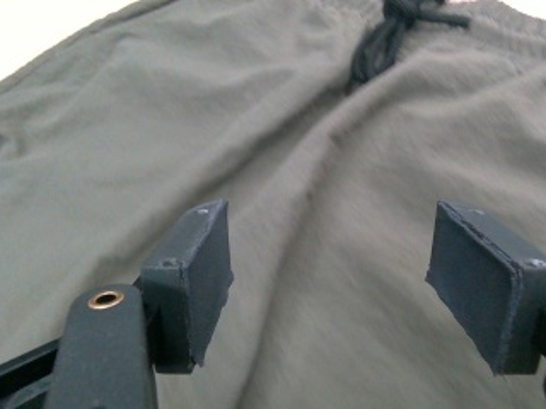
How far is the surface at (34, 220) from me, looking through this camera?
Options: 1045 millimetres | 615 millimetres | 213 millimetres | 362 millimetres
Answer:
213 millimetres
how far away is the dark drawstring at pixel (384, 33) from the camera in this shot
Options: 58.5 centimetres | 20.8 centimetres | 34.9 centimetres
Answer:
20.8 centimetres
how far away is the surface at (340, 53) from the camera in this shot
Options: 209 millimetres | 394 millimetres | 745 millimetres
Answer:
209 millimetres
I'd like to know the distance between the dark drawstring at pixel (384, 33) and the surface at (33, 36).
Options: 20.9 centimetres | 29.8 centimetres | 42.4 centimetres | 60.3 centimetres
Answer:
29.8 centimetres
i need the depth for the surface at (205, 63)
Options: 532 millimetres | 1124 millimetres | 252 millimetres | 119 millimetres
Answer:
252 millimetres
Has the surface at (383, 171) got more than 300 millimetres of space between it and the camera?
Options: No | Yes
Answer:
No
